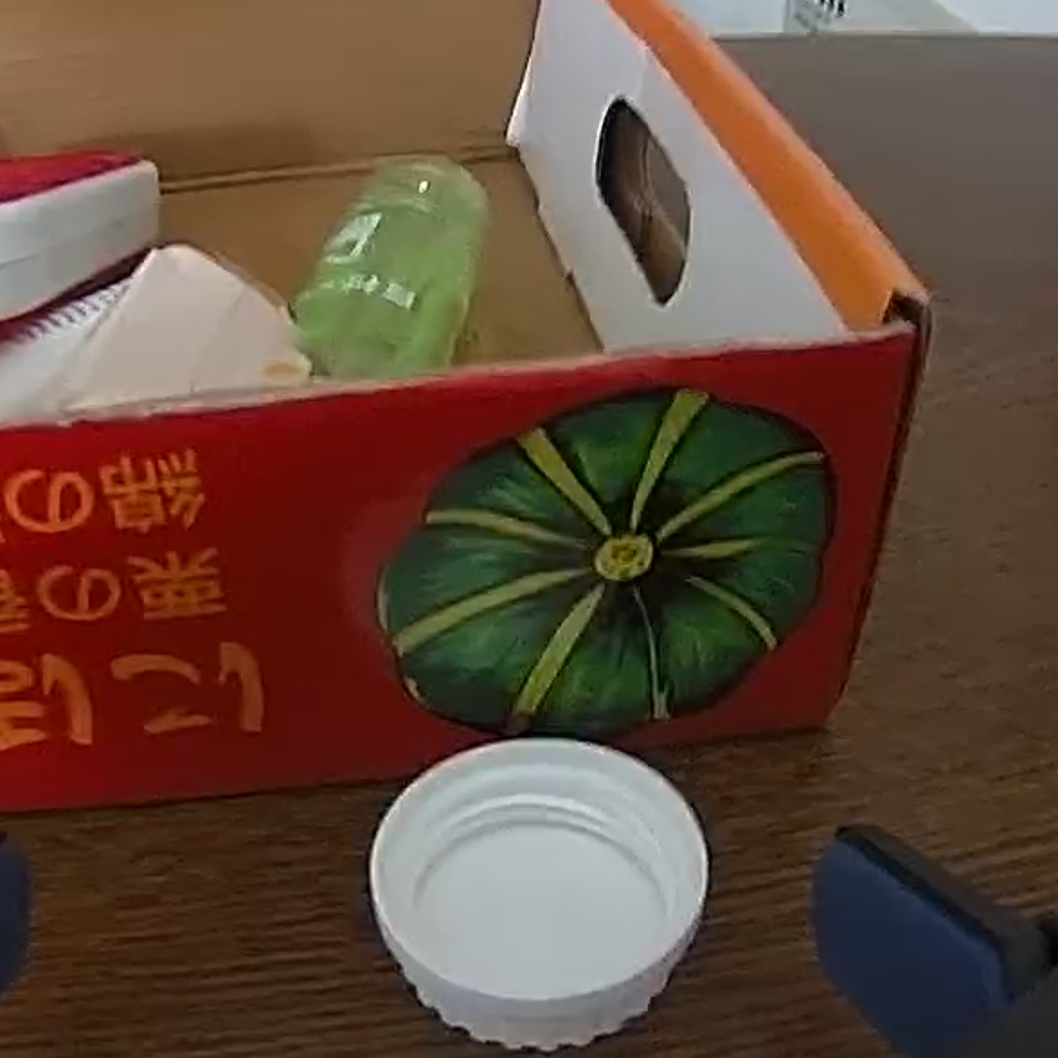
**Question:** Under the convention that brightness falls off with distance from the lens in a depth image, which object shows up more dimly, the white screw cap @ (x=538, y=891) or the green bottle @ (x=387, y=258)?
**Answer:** the green bottle

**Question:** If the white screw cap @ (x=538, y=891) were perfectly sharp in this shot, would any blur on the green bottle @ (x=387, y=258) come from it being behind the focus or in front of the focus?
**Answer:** behind the focus

